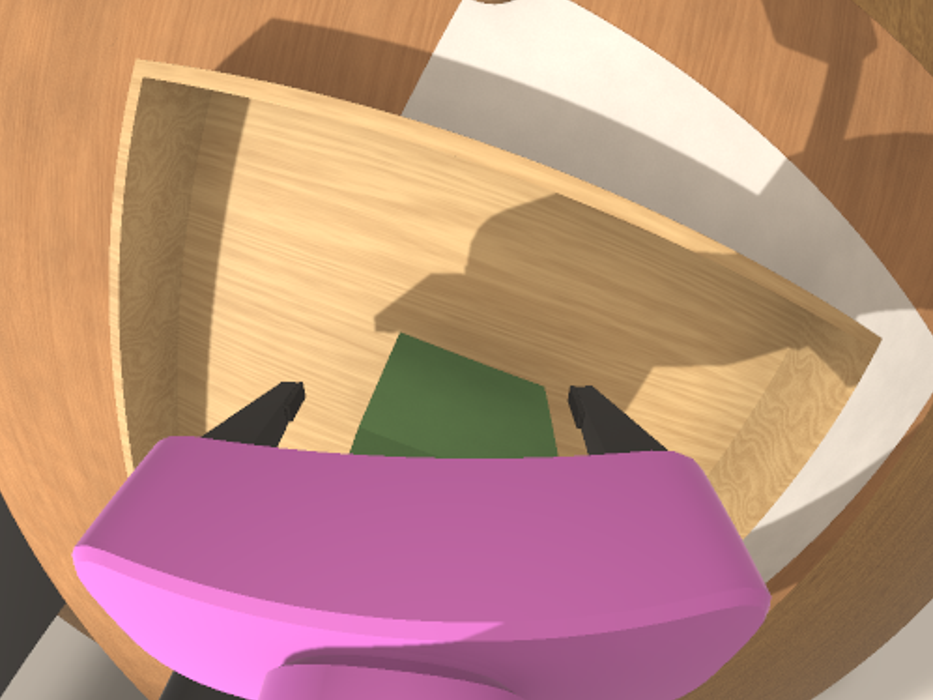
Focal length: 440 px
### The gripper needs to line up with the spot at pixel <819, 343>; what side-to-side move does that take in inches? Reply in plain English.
Maybe 6.3 in right.

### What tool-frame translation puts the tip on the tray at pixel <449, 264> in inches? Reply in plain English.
To get to the tray: 0.1 in right, 1.3 in up and 1.4 in forward.

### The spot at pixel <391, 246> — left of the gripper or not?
Yes.

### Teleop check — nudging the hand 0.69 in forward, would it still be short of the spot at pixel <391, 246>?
Yes.

